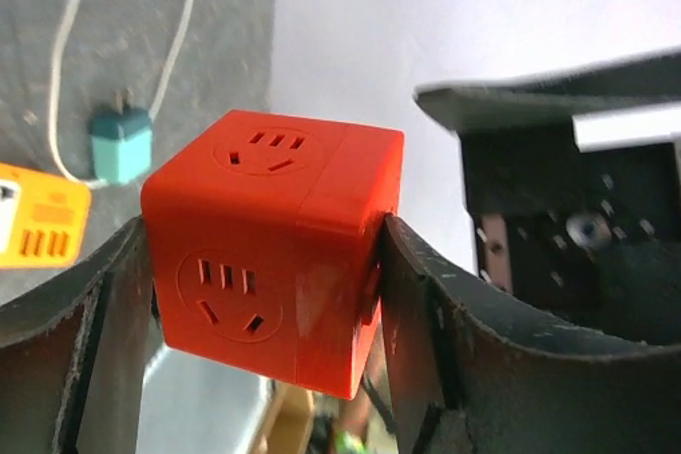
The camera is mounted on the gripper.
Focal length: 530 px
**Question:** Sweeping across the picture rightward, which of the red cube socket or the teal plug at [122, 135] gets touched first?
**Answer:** the teal plug

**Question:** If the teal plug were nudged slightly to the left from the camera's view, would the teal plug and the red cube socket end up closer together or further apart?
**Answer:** further apart

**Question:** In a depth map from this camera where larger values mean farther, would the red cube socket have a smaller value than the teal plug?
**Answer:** yes

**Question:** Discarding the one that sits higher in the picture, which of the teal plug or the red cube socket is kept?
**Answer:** the red cube socket

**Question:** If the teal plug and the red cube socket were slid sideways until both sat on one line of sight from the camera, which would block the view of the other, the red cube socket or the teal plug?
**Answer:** the red cube socket

